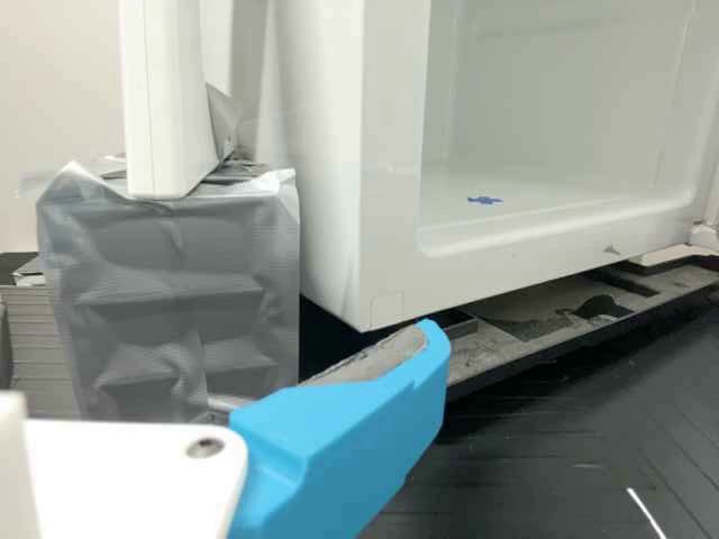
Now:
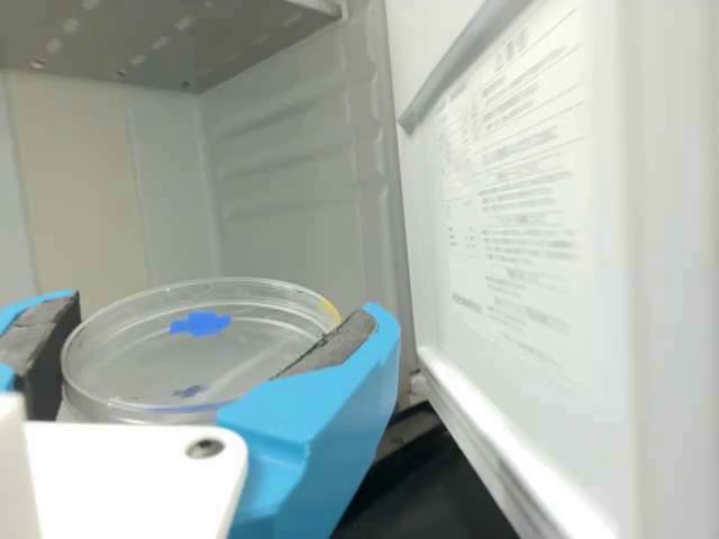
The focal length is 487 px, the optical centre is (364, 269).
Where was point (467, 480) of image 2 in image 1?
out of view
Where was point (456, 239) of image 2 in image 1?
out of view
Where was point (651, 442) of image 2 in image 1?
out of view
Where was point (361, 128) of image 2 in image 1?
out of view
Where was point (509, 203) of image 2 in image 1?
out of view
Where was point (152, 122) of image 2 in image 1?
out of view
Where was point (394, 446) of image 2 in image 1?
[695, 282]
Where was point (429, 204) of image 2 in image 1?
out of view
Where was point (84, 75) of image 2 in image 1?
out of view
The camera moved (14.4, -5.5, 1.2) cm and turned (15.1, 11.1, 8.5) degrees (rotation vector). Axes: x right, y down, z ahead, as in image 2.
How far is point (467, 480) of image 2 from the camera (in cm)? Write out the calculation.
Match in image 1: out of view, so can't triangulate
Depth ≈ 34.8 cm
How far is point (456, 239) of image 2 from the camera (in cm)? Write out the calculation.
Match in image 1: out of view, so can't triangulate
Depth ≈ 26.7 cm
